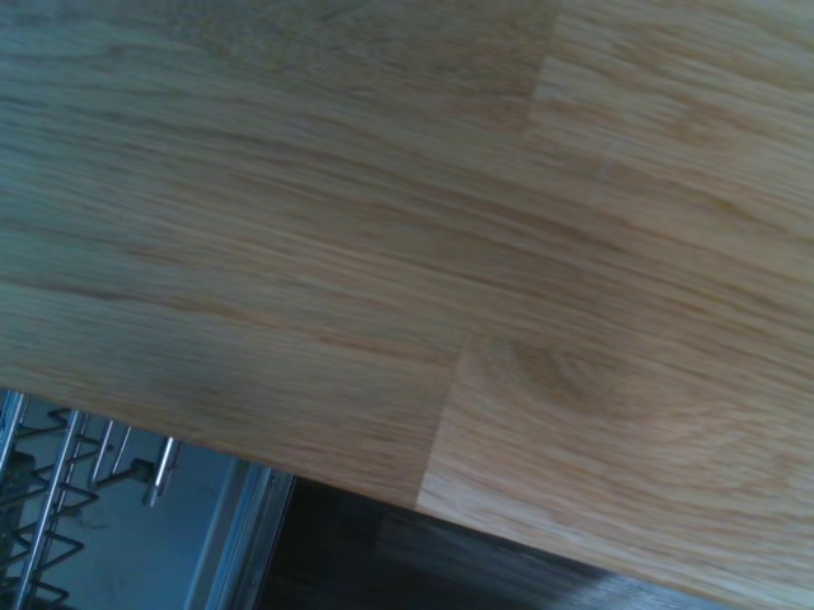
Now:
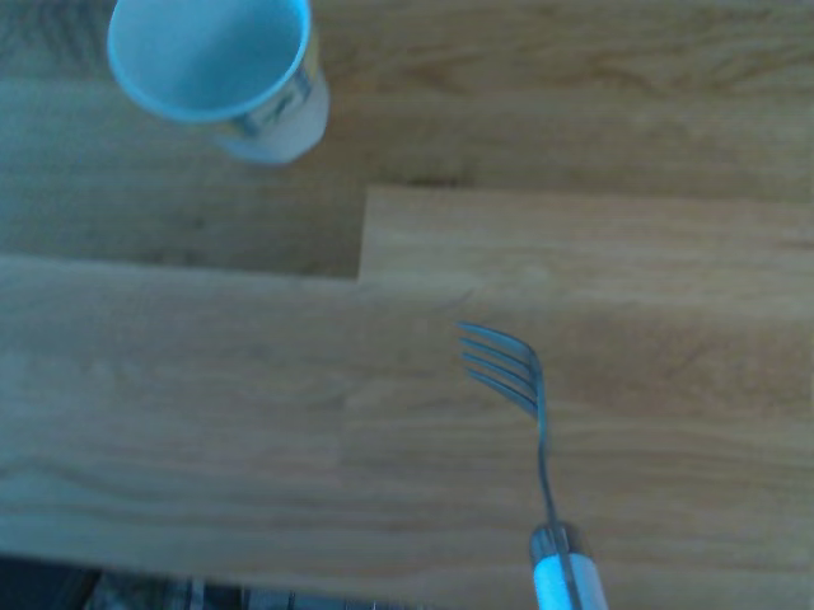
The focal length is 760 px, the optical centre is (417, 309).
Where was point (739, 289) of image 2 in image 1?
out of view
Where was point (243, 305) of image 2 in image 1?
out of view
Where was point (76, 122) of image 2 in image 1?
out of view
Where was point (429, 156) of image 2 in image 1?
out of view
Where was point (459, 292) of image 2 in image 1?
out of view
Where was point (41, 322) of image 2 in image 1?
out of view
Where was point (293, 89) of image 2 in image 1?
out of view
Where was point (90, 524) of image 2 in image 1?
out of view
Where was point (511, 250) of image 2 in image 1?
out of view
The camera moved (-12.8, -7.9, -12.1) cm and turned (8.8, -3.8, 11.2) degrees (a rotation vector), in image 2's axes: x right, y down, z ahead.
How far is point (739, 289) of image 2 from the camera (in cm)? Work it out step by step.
In image 1: out of view, so can't triangulate
Depth: about 33.4 cm
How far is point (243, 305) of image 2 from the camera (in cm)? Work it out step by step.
In image 1: out of view, so can't triangulate
Depth: about 35.7 cm
